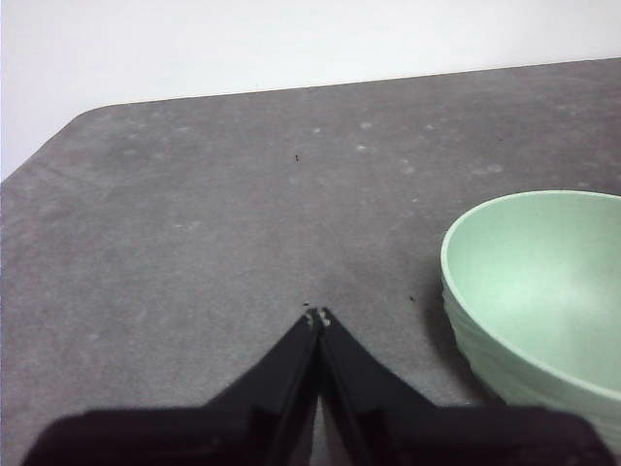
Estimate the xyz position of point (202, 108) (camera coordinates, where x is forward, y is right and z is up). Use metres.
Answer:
(0.706, -0.185, 0.201)

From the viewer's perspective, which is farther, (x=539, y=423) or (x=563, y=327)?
(x=563, y=327)

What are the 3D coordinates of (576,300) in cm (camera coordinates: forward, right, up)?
(27.5, 16.0, -4.1)

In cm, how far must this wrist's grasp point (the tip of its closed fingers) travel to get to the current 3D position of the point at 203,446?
8.2

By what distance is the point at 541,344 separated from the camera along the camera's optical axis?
0.260 meters

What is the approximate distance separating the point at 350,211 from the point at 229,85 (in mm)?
444

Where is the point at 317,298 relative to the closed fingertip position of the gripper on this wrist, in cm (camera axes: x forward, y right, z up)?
(18.2, 0.0, -1.9)

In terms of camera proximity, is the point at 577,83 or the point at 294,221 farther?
the point at 577,83

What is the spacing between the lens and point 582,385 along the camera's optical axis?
0.510 ft

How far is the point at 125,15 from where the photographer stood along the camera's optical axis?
675 mm

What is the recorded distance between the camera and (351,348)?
0.103 metres

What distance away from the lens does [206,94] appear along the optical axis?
752 millimetres

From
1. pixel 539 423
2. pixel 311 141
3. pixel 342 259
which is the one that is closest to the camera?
pixel 539 423

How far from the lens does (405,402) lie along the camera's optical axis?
0.261ft

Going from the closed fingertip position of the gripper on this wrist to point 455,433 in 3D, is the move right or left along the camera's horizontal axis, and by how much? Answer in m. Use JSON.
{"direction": "right", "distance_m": 0.017}

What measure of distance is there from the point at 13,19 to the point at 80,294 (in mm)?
565

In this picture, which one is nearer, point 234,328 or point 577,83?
point 234,328

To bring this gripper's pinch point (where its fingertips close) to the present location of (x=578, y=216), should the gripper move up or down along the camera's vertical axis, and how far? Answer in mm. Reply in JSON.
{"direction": "up", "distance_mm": 37}

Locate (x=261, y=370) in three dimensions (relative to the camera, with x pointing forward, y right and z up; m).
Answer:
(0.092, -0.012, -0.029)

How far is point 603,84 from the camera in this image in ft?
2.116

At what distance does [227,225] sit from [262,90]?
423mm

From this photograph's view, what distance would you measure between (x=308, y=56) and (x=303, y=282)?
20.35 inches

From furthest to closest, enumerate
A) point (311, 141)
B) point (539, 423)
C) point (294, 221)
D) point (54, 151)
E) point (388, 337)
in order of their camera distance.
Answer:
point (54, 151) → point (311, 141) → point (294, 221) → point (388, 337) → point (539, 423)

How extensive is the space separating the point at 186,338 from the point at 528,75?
0.677 metres

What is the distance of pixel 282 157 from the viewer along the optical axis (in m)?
0.523

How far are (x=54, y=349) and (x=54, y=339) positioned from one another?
11 millimetres

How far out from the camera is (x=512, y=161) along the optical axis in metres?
0.468
